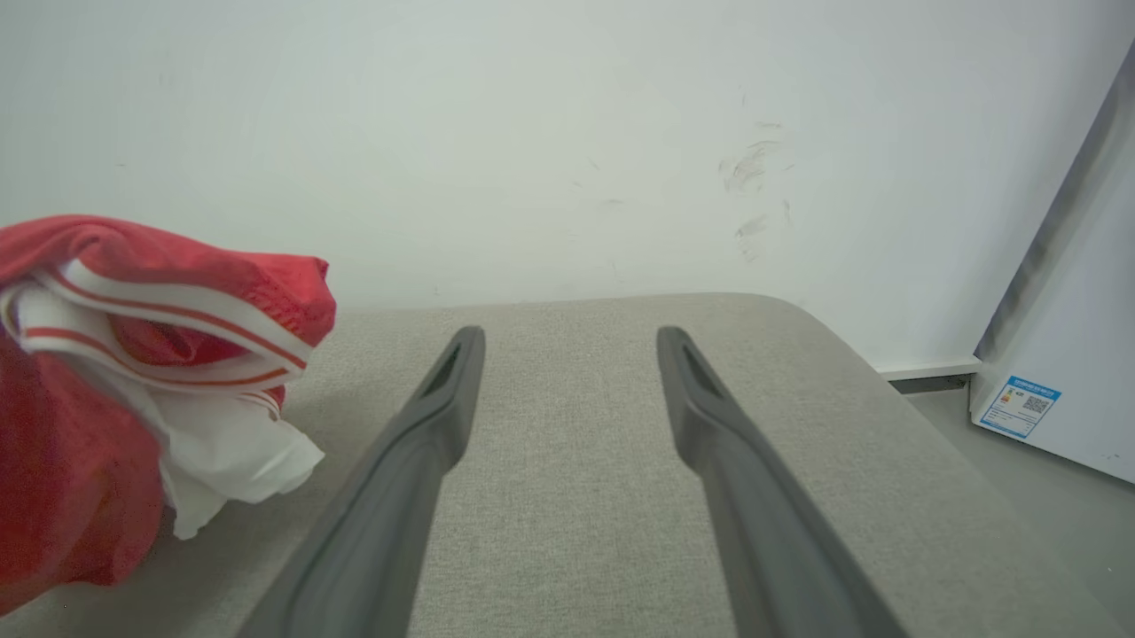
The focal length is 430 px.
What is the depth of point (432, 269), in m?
0.64
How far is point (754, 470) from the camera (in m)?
0.07
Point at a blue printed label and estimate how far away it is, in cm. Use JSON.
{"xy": [1026, 400], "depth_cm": 67.5}
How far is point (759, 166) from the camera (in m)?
0.60
